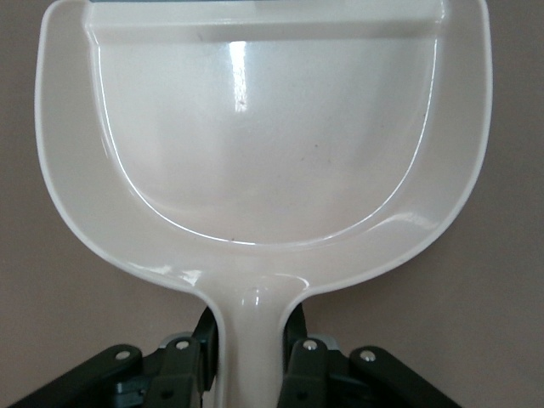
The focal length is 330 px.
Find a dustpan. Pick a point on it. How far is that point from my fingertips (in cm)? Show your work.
Where the fingertips would meet: at (254, 332), depth ≈ 16.4 cm
Dustpan: at (256, 155), depth ≈ 20.0 cm
Forward = object depth - fingertip depth = 20.0 - 16.4 = 3.6 cm
Right of the fingertips ≈ -0.1 cm
Down from the fingertips ≈ -9.4 cm
Total distance = √(forward² + right² + down²) = √(3.6² + (-0.1)² + (-9.4)²) = 10.1 cm
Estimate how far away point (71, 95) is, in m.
0.19
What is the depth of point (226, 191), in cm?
20.1
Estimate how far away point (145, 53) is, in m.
0.20
